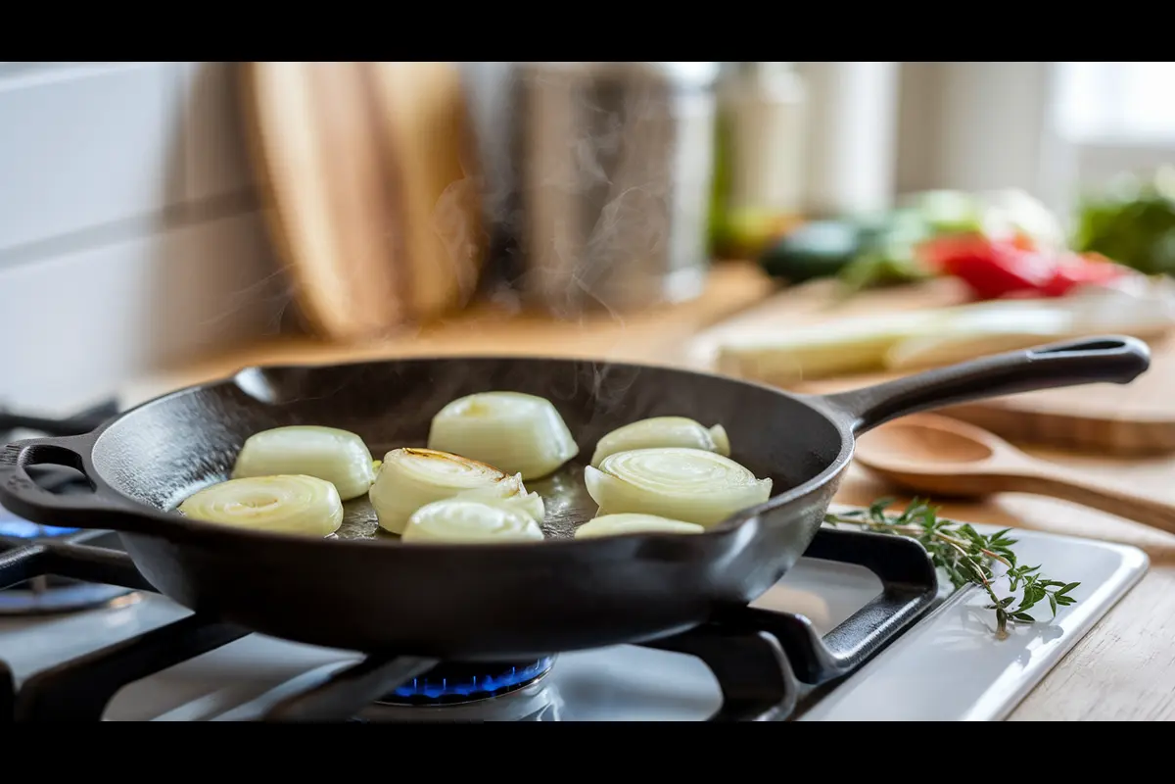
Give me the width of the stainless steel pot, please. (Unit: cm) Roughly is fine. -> About 16 cm.
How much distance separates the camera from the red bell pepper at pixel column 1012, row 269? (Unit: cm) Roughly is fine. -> It's roughly 132 cm from the lens.
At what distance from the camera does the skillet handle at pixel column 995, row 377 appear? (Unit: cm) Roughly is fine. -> It's about 81 cm away.
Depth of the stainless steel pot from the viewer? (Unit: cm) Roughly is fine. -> Estimated at 135 cm.
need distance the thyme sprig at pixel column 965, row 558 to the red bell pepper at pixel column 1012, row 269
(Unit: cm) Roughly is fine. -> roughly 55 cm
